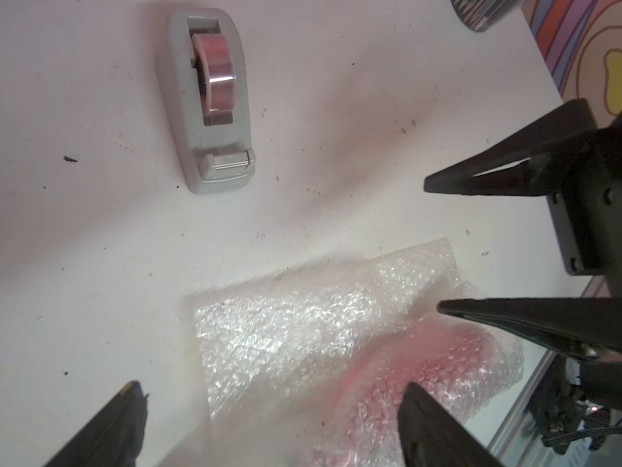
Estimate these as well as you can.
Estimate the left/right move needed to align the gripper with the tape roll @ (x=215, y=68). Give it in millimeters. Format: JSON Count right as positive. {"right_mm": -33}
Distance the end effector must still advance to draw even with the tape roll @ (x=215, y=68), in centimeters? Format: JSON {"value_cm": 15.6}
